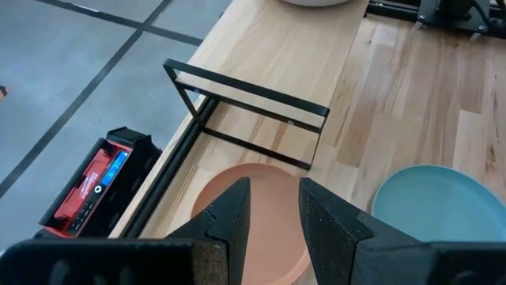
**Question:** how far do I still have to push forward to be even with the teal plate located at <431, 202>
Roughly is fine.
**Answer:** The fingertips would come level with the teal plate located at <431, 202> after a forward move of 9 inches.

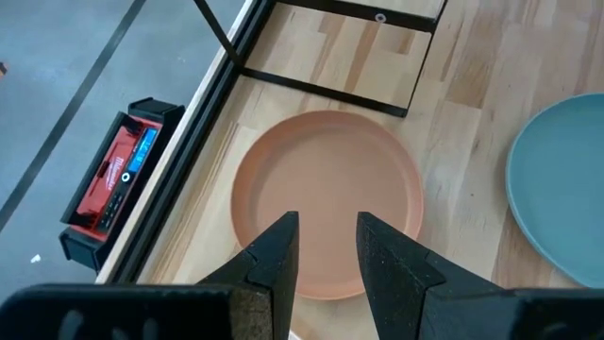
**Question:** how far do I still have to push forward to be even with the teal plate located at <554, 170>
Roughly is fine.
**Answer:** The fingertips would come level with the teal plate located at <554, 170> after a forward move of 7 inches.

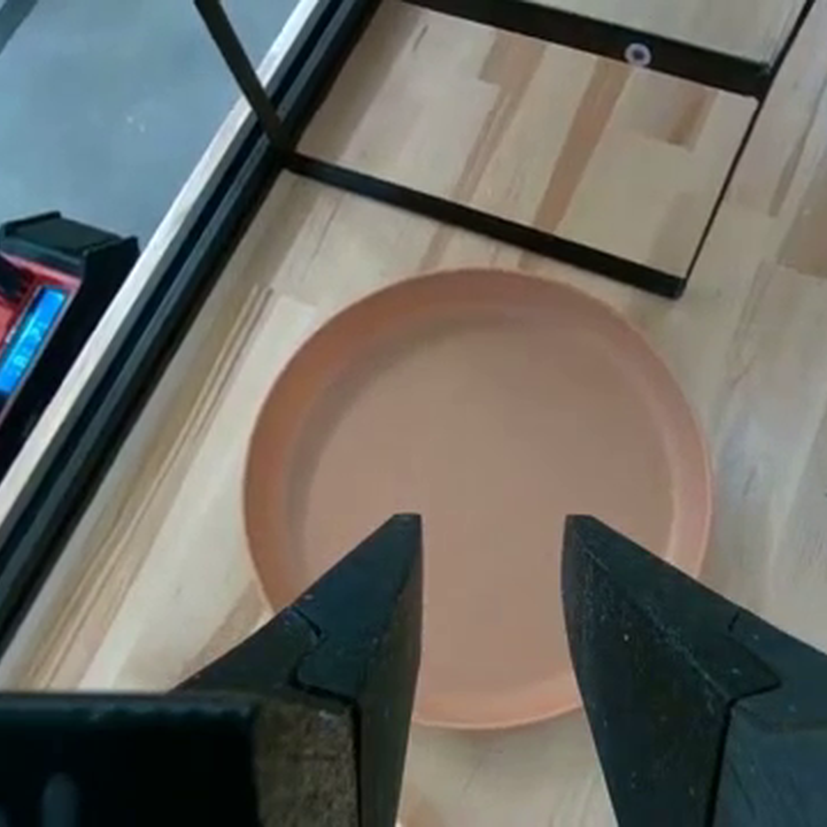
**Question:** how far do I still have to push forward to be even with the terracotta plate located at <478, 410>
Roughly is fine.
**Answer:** The fingertips would come level with the terracotta plate located at <478, 410> after a forward move of 8 inches.

